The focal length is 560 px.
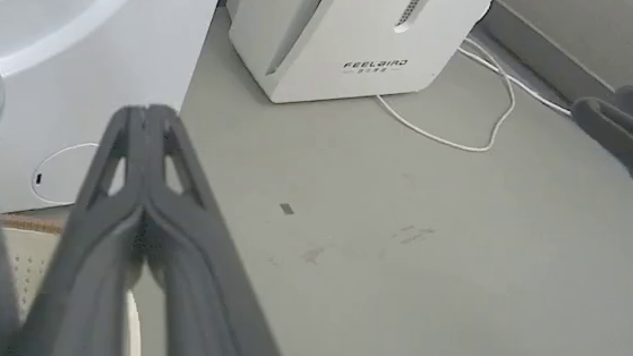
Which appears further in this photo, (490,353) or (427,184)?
(427,184)

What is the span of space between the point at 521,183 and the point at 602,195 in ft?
0.57

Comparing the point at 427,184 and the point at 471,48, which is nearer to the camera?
the point at 427,184

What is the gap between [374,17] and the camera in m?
0.93

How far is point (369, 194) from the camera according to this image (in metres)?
0.96

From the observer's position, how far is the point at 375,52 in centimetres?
101.5

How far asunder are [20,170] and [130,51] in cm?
20.0

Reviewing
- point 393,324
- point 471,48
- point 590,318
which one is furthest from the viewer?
point 471,48

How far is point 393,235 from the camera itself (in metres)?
0.92

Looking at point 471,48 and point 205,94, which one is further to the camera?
point 471,48

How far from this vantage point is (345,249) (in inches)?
33.96

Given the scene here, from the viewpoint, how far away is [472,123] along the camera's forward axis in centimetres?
122.7

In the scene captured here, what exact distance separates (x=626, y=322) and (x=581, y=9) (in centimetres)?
70.2

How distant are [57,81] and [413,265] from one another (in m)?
0.59

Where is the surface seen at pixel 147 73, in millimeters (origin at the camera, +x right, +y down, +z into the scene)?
(-175, -108, 558)

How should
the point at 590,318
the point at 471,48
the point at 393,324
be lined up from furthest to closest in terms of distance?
the point at 471,48, the point at 590,318, the point at 393,324

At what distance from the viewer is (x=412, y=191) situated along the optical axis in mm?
1009

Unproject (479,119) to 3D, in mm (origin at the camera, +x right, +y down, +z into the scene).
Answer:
(321, -124, 1250)

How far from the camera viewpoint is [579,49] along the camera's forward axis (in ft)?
4.53

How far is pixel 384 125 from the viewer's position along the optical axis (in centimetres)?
110.7

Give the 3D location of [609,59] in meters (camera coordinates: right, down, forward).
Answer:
(0.608, -0.258, 1.338)

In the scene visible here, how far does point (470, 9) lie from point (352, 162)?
0.34 meters

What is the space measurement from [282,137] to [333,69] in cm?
15.3
